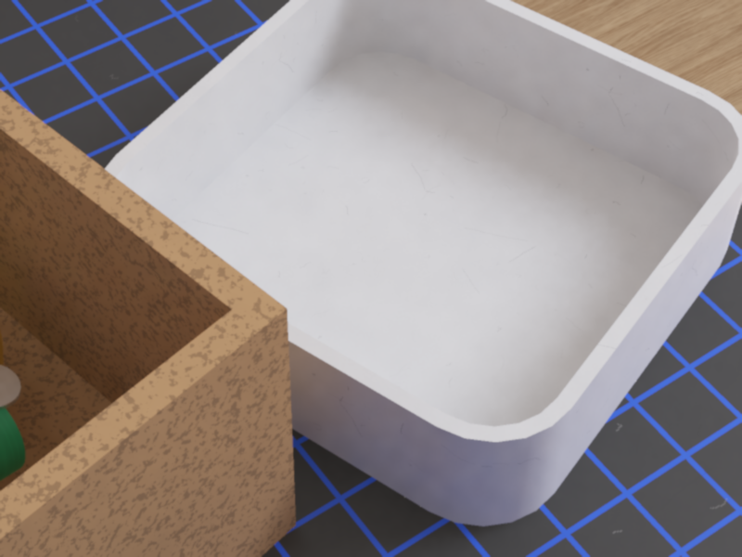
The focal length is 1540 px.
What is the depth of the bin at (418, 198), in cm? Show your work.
Physical size ≈ 20.0 cm
Endpoints: (225, 58), (647, 365)
Size in pixels = sqrt((647 - 225)^2 + (365 - 58)^2) = 522 px
Depth = focal length * physical size / size in pixels = 1540 * 20.0 / 522 = 59.0 cm
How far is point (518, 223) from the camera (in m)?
0.617
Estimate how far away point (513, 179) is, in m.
0.632
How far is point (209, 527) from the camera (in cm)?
48.0
